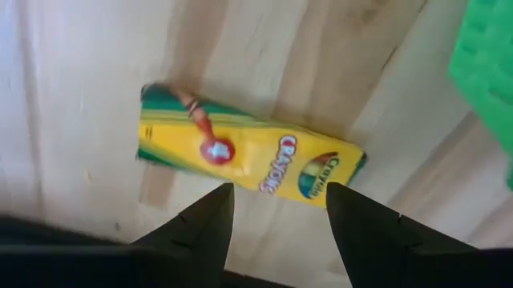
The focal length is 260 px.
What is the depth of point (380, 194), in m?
0.14
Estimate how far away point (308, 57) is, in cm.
10.4
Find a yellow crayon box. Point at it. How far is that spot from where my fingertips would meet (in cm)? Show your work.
Where the fingertips would meet: at (282, 191), depth ≈ 11.0 cm
Yellow crayon box: at (203, 138), depth ≈ 10.8 cm
Forward = object depth − fingertip depth = 10.8 − 11.0 = -0.2 cm
Right of the fingertips ≈ -3.3 cm
Down from the fingertips ≈ -2.2 cm
Distance = √(forward² + right² + down²) = √((-0.2)² + (-3.3)² + (-2.2)²) = 4.0 cm
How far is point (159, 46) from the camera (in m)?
0.10
